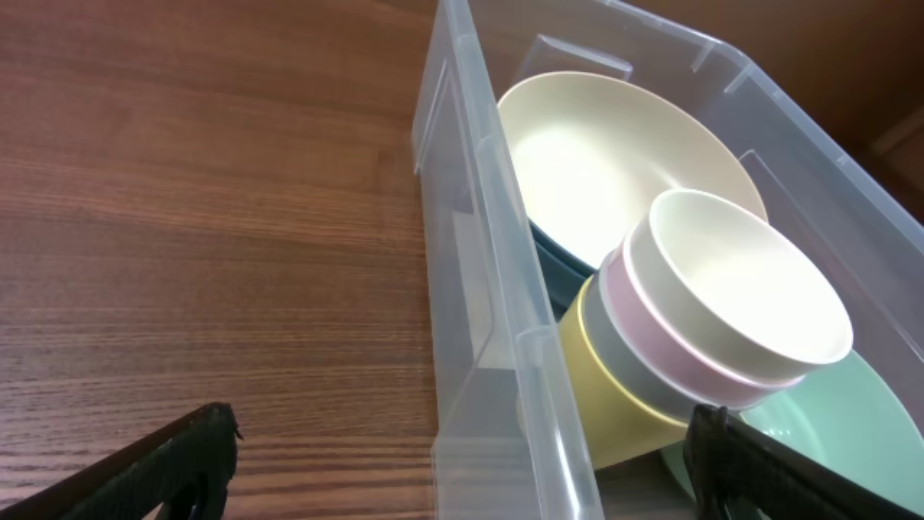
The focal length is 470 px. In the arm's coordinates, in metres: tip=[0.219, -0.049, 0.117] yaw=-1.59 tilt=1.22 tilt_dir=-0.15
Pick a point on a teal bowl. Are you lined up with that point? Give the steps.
Teal bowl: pixel (852, 419)
Where the gripper would land, going straight down: below the picture
Error right in the picture: about 0.250 m
Error up in the picture: about 0.069 m
Picture right, in the arm's axes = (cos(yaw), sin(yaw)) = (cos(-1.59), sin(-1.59)) = (-0.019, -1.000)
Picture up, in the arm's axes = (-sin(yaw), cos(yaw)) = (1.000, -0.019)
Move = error right * picture right + error up * picture up = 0.250 * (-0.019, -1.000) + 0.069 * (1.000, -0.019) = (0.064, -0.251) m
New position = tip + move = (0.219, -0.049) + (0.064, -0.251) = (0.283, -0.300) m
Distance to move = sqrt(0.064^2 + (-0.251)^2) = 0.259 m
Lined up (within 0.02 m)? 0.259 >= 0.02, so no
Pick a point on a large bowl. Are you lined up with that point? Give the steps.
Large bowl: pixel (607, 159)
Where the gripper would land, going straight down: below the picture
Error right in the picture: about 0.151 m
Error up in the picture: about 0.276 m
Picture right, in the arm's axes = (cos(yaw), sin(yaw)) = (cos(-1.59), sin(-1.59)) = (-0.019, -1.000)
Picture up, in the arm's axes = (-sin(yaw), cos(yaw)) = (1.000, -0.019)
Move = error right * picture right + error up * picture up = 0.151 * (-0.019, -1.000) + 0.276 * (1.000, -0.019) = (0.273, -0.156) m
New position = tip + move = (0.219, -0.049) + (0.273, -0.156) = (0.492, -0.205) m
Distance to move = sqrt(0.273^2 + (-0.156)^2) = 0.314 m
Lined up (within 0.02 m)? 0.314 >= 0.02, so no
